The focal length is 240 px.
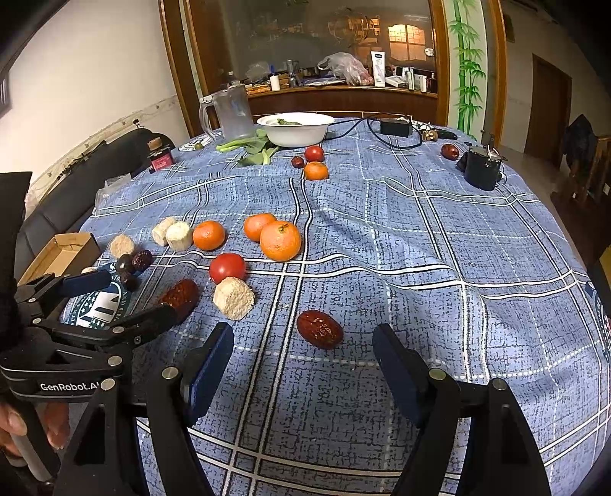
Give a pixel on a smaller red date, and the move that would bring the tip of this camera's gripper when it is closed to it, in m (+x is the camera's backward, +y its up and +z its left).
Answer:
(319, 329), offset (-0.013, -0.004, -0.010)

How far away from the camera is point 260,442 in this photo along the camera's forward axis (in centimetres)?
10.7

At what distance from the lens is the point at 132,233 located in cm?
28.4

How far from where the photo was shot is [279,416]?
11.8 cm

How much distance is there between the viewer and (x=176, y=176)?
1.367 feet

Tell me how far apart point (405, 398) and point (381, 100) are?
0.988 metres

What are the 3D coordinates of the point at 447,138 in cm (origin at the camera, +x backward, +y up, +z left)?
(-42.4, 29.9, -34.9)

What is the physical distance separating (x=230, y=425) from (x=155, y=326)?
76mm

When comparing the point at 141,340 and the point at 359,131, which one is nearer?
the point at 141,340

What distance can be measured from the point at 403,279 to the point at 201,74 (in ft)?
4.864

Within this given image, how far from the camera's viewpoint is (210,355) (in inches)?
3.25

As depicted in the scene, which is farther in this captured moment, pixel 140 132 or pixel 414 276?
pixel 140 132

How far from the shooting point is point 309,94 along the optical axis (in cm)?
80.1

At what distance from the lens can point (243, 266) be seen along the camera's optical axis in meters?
0.190

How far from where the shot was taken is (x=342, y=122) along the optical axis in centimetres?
52.5

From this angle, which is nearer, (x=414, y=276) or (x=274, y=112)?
(x=414, y=276)

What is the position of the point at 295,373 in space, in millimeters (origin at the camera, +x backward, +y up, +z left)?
(-138, -70, 4)
